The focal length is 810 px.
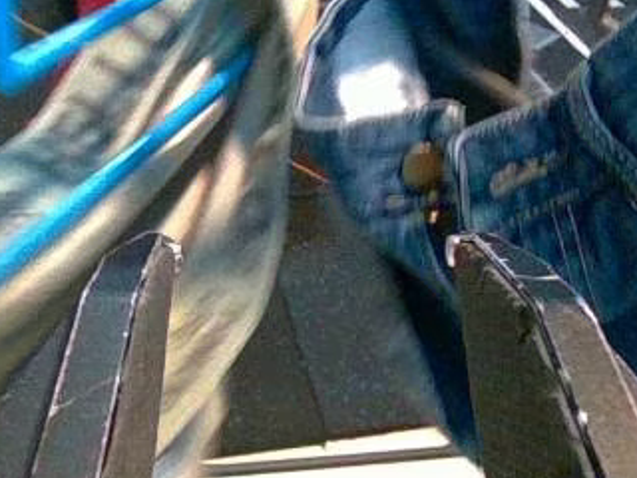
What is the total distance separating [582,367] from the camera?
0.083m

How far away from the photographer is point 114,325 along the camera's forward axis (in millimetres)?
84

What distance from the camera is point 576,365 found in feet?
0.272

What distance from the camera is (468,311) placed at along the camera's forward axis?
108 millimetres

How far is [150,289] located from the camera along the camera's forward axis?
9.2 cm

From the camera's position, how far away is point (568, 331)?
0.087 m

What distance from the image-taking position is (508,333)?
9.4 cm

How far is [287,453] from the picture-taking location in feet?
3.208
